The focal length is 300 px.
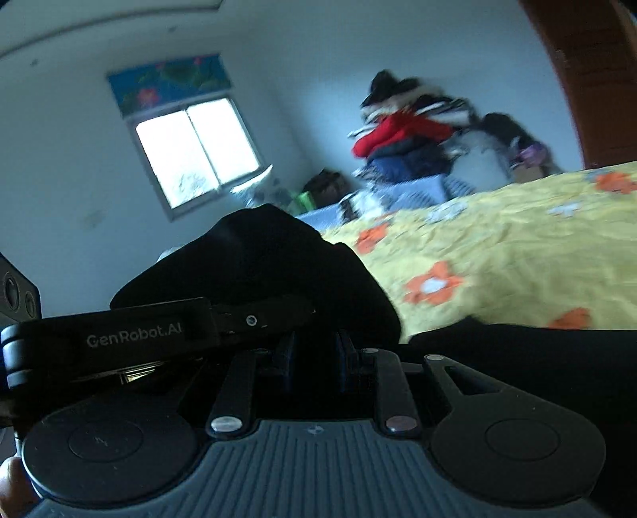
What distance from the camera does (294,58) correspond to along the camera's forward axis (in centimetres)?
246.7

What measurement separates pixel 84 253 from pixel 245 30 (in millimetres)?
2863

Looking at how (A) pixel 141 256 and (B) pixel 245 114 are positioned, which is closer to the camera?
(A) pixel 141 256

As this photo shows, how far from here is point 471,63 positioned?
161.8 cm

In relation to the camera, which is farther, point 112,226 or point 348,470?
point 112,226

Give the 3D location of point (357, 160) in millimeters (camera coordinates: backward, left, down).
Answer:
(-2702, -397, -1030)

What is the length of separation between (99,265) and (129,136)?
1.046 metres

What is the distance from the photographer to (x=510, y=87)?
5.002ft

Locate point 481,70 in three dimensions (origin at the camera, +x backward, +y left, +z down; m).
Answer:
(-1.598, -1.234, -1.472)

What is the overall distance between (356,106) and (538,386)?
272.8 cm

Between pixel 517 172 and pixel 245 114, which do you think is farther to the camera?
pixel 245 114

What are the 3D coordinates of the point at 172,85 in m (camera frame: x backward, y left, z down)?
(-2.108, 1.315, -1.662)

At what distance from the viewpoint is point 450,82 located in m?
1.804

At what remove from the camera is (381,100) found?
182.3 cm

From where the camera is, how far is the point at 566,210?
1.114 feet

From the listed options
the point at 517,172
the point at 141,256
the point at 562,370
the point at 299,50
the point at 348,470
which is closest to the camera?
the point at 348,470

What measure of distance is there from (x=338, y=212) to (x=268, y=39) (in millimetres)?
2705

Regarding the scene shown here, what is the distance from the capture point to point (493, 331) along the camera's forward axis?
0.714 feet

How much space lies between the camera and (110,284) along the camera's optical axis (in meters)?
1.701

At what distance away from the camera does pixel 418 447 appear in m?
0.047

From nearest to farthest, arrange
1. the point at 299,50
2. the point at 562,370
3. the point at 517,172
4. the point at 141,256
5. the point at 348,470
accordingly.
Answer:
the point at 348,470, the point at 562,370, the point at 517,172, the point at 141,256, the point at 299,50

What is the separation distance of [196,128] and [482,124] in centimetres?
235.1

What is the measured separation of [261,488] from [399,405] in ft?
0.122
